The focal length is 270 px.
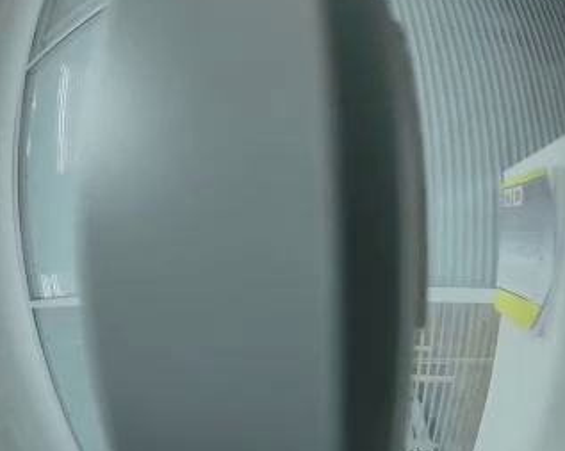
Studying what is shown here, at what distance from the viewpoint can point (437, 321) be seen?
1.418ft

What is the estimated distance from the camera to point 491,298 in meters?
0.413

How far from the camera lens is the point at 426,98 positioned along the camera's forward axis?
0.457 m

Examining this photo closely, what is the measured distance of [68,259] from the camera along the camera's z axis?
641 millimetres

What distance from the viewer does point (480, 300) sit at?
41.6 cm
